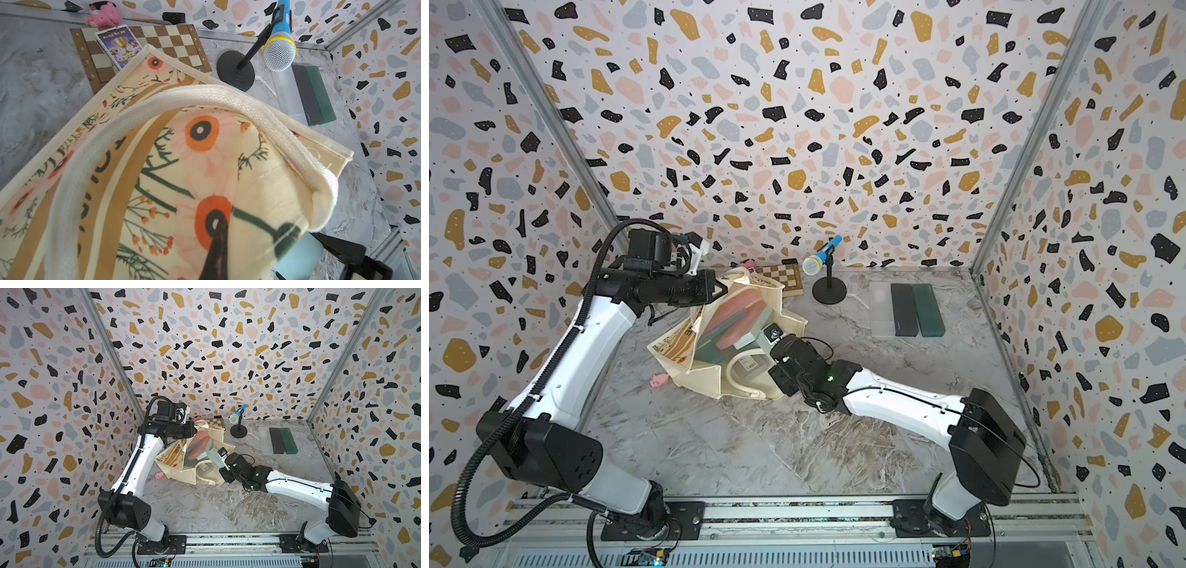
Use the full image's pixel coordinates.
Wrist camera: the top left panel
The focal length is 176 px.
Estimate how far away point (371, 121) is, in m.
0.701
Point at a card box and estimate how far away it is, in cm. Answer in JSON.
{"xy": [119, 45], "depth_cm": 32.0}
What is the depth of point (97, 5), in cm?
35.9
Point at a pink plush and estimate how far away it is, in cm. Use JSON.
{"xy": [102, 15], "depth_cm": 34.3}
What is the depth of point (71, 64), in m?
0.320
